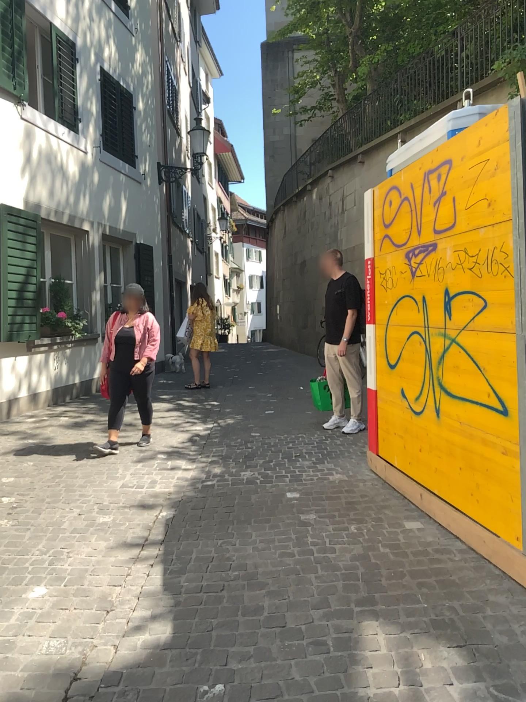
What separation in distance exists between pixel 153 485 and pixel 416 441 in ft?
6.46

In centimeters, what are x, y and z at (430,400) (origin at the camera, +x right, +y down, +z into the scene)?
(100, 31, 354)

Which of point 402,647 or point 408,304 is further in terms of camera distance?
point 408,304

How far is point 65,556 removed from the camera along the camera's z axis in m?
3.16

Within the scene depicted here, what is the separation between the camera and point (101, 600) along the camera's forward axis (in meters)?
2.71

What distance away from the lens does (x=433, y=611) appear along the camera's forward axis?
8.18 feet

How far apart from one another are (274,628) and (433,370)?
176 cm

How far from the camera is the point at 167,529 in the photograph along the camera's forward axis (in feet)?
11.7

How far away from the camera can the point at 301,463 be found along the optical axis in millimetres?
4844

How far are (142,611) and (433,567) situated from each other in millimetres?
1401

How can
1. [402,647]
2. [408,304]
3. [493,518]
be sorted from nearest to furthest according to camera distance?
[402,647], [493,518], [408,304]

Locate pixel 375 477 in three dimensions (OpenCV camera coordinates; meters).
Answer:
(0.82, 0.95, 4.36)

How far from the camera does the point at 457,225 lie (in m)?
3.05

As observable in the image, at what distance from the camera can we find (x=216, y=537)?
3.40 meters

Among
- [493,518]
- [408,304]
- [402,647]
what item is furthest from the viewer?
[408,304]

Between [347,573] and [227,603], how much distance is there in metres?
0.62

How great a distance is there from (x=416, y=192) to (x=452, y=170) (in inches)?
19.2

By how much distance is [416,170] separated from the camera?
3.54 meters

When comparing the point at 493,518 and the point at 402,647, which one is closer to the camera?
the point at 402,647

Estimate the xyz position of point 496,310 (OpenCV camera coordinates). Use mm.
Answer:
(1093, -184, 2773)

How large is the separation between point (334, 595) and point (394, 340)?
1938 millimetres

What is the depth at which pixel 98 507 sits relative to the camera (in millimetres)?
3930
